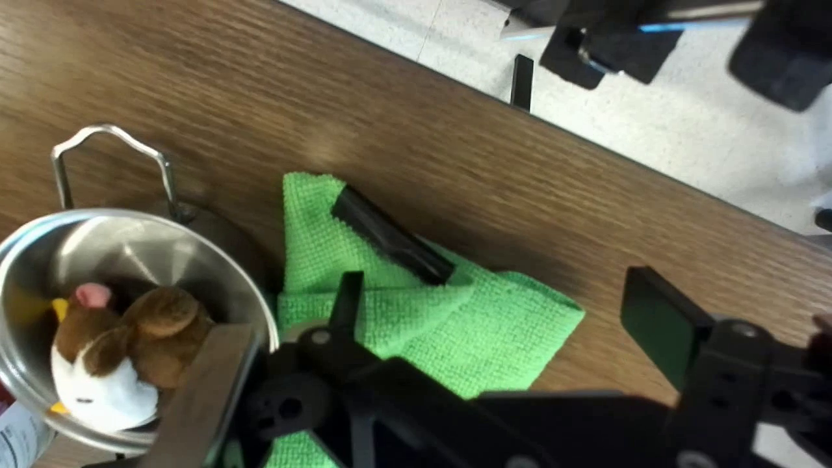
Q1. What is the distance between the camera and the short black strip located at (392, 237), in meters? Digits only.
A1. 0.173

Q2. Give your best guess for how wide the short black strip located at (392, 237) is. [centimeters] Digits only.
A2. 1.3

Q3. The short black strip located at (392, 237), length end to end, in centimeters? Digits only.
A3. 5.1

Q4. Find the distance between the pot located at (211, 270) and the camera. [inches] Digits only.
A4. 7.2

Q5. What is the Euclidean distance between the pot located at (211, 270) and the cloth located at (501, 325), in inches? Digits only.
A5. 4.5

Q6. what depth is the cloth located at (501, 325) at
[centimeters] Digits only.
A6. 18.8

